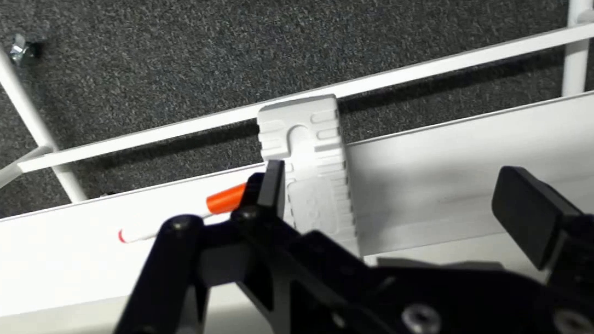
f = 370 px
which one closer to camera, pixel (277,64) or pixel (150,174)?
A. pixel (277,64)
B. pixel (150,174)
Answer: A
How far back from the lens is pixel (500,34)?
A. 1.49 m
B. 2.50 m
C. 0.88 m
D. 0.53 m
Answer: C
Guess how far pixel (39,125) is from the lens.
A. 0.95 m
B. 0.68 m
Answer: A
Depth reading at pixel (47,267)?
A. 1.43 m
B. 0.36 m
C. 0.72 m
Answer: B
